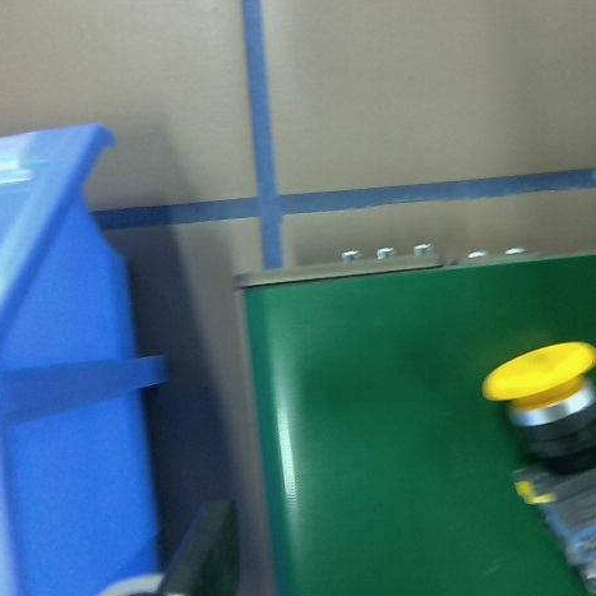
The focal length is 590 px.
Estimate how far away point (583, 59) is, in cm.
29.8
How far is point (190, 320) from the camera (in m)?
0.292
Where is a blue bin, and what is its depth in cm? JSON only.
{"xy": [55, 500], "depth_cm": 18.4}
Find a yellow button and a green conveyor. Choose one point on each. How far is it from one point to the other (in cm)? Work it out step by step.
Yellow button: pixel (537, 379), depth ≈ 21.5 cm
Green conveyor: pixel (391, 460), depth ≈ 22.0 cm
Gap across the image ≈ 6.1 cm
Depth gap = 22.0 - 21.5 = 0.5 cm
Distance = √(gap across the image² + depth gap²) = √(6.1² + 0.5²) = 6.1 cm
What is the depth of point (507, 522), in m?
0.218
